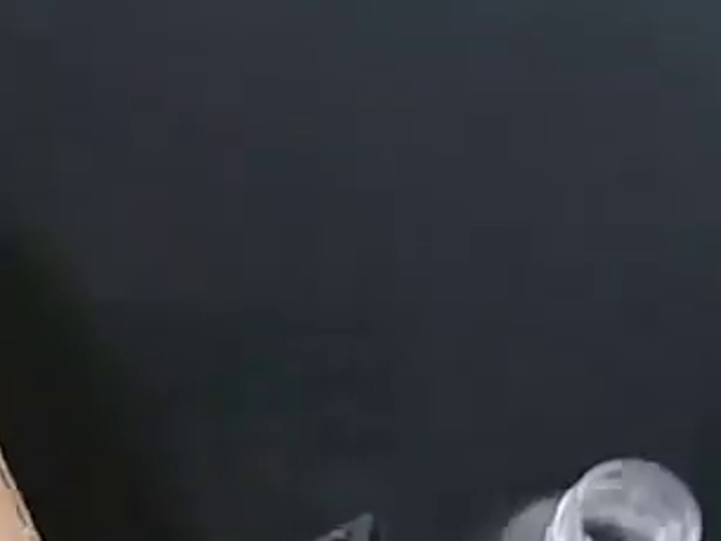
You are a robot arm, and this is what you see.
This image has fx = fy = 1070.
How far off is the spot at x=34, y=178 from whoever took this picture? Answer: Depth: 0.315 m.
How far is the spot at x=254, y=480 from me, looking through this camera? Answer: Its depth is about 0.256 m.
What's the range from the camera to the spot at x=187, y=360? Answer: Depth: 0.277 m.
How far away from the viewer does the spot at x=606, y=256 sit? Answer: Somewhere near 0.295 m.
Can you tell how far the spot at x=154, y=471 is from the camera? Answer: I'd estimate 0.258 m.
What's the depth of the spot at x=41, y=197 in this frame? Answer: 0.311 m or so.
